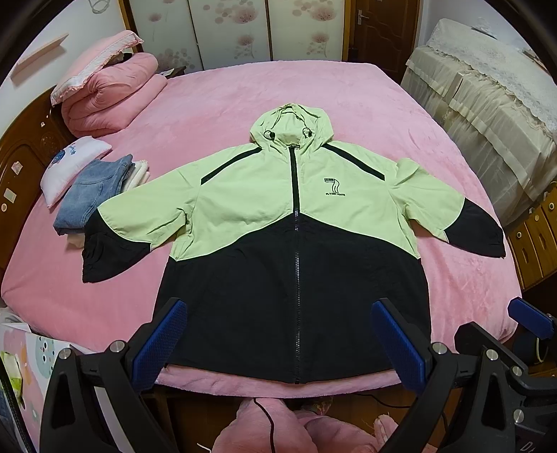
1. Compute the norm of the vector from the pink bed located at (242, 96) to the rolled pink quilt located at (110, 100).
About 74.7 cm.
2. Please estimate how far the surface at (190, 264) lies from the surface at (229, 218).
About 13.5 cm.
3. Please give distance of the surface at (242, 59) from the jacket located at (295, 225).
About 206.0 cm.
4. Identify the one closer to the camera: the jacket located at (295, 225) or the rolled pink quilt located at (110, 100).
The jacket.
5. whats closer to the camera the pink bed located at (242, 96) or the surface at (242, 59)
The pink bed located at (242, 96).
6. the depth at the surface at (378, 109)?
About 76.5 cm.
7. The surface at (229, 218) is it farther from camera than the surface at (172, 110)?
No.
